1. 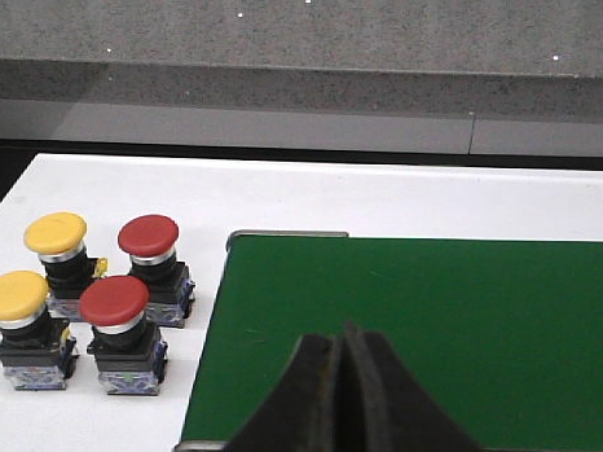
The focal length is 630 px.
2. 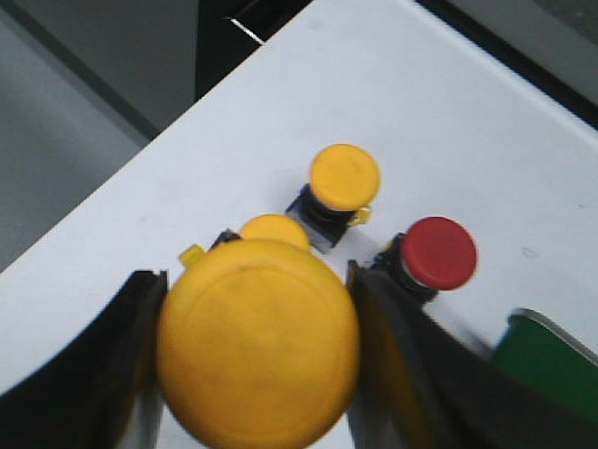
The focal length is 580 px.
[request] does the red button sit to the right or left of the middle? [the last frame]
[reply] right
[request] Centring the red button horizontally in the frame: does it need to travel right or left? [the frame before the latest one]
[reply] right
